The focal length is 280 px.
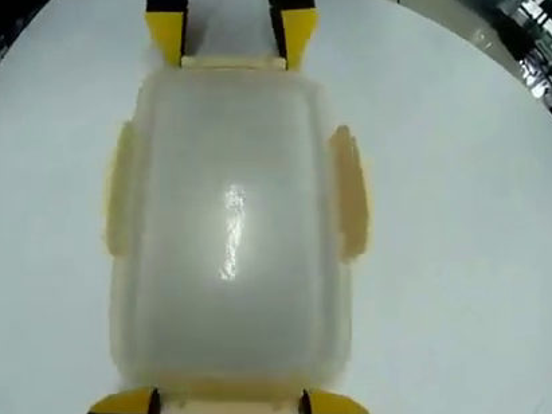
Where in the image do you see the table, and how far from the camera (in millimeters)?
[466, 313], 146 millimeters

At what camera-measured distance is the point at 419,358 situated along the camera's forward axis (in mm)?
131

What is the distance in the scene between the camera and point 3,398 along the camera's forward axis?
7.4cm

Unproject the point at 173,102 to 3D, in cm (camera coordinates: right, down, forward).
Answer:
(-5.6, -6.3, 15.0)

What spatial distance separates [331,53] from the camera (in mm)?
195

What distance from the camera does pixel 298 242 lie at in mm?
136

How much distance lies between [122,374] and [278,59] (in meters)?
0.205

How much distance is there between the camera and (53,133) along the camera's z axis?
135mm

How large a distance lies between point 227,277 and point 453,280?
0.460 ft

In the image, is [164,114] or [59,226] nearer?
[59,226]

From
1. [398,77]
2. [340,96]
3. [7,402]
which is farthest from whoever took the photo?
[398,77]

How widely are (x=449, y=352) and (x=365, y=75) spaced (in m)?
0.197

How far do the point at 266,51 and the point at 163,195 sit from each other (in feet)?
0.422

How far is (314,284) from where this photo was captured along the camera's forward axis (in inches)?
5.16

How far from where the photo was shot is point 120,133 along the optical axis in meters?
0.142

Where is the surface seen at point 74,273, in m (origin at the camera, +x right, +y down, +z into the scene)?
(-0.100, 0.030, 0.112)

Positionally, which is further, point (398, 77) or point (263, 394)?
point (398, 77)

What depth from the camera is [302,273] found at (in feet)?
0.432
